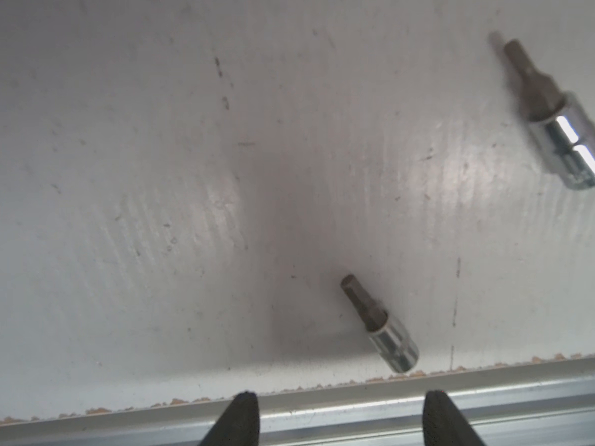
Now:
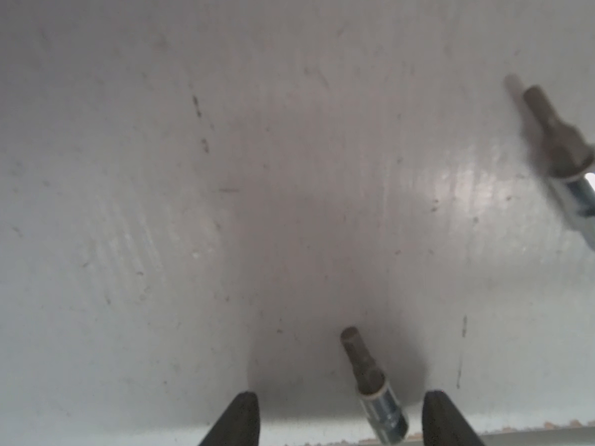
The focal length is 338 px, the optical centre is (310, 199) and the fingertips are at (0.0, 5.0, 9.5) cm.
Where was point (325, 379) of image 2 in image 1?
[335, 321]
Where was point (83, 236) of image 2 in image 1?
[115, 191]
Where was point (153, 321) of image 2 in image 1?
[178, 271]
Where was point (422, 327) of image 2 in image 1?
[421, 269]
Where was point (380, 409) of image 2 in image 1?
[388, 340]
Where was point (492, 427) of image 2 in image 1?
[485, 363]
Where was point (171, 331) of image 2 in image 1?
[195, 280]
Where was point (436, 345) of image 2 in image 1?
[434, 285]
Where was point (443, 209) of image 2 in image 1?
[437, 157]
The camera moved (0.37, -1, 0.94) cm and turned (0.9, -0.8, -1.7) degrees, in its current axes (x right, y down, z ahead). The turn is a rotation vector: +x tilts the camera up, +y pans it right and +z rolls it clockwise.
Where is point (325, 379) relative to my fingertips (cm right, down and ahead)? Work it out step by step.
Match in image 1: (335, 321)
Lens distortion: small
With the camera's turn undone = (335, 321) rotated by (-0.9, 0.8, 1.7) degrees = (336, 328)
Parallax in y = 328 - 379 = -51 px
Pixels from centre = 328 - 199 = 129 px
Depth = (focal length * move down - pixels from centre * move ahead) / parallax = (338 * (-1) - 129 * 0.94) / (-51) = (-338 - 121.26) / (-51) = -459.26 / (-51) = 9.0 cm
Right of the camera ≈ 0.4 cm
Down from the camera ≈ 4.5 cm
From the fingertips = (right, down, depth) - fingertips = (0.4, 4.5, 9.0) - (0.0, 5.0, 9.5) = (0.4, -0.5, -0.5) cm
Between the fingers? yes
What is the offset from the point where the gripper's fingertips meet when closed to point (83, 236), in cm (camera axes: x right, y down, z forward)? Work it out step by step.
Match in image 1: (115, 191)
Lens distortion: small
With the camera's turn undone = (115, 191) rotated by (-0.9, 0.8, 1.7) degrees = (122, 191)
Parallax in y = 191 - 236 = -45 px
Pixels from centre = 191 - 199 = -8 px
Depth = (focal length * move down - pixels from centre * move ahead) / parallax = (338 * (-1) - (-8) * 0.94) / (-45) = (-338 - (-7.52)) / (-45) = -330.48 / (-45) = 7.3 cm
Right of the camera = (x - centre x) * depth / focal length = (83 - 310) * 7.3 / 338 = -4.9 cm
Down from the camera = (y - centre y) * depth / focal length = (236 - 199) * 7.3 / 338 = 0.8 cm
From the fingertips = (right, down, depth) - fingertips = (-4.9, 0.8, 7.3) - (0.0, 5.0, 9.5) = (-4.9, -4.2, -2.2) cm
Between the fingers? no
